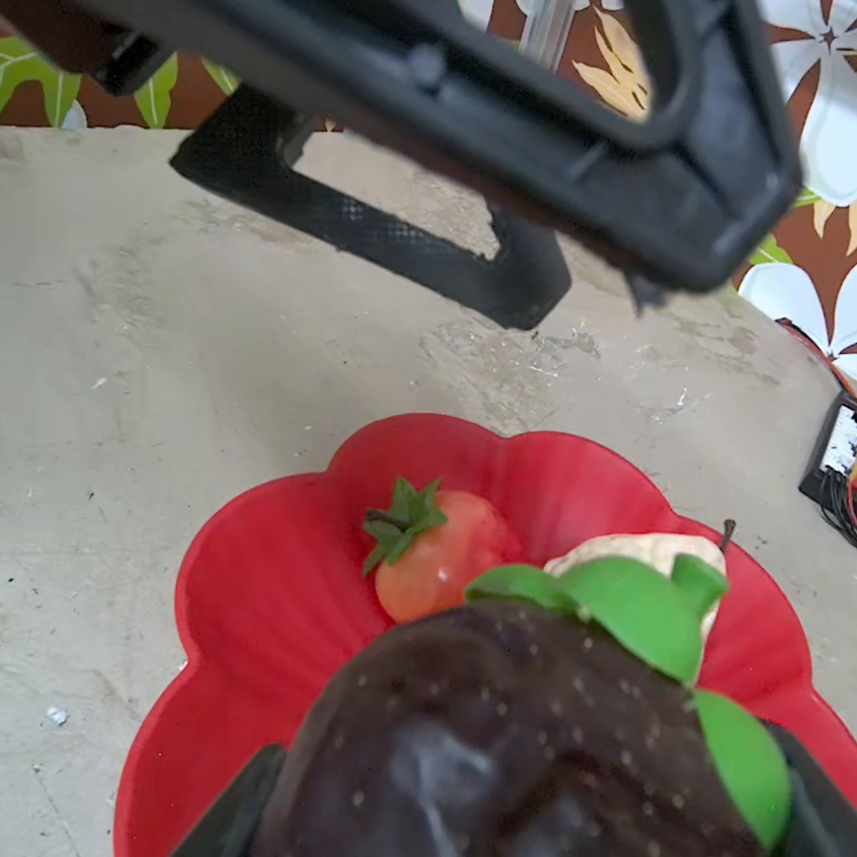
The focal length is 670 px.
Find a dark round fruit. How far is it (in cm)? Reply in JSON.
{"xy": [502, 836], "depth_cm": 5.9}
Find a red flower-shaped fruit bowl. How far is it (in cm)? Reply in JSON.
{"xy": [278, 610], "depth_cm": 25.4}
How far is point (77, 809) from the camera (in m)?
0.21
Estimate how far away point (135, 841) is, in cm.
16.6
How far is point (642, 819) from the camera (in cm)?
6.3
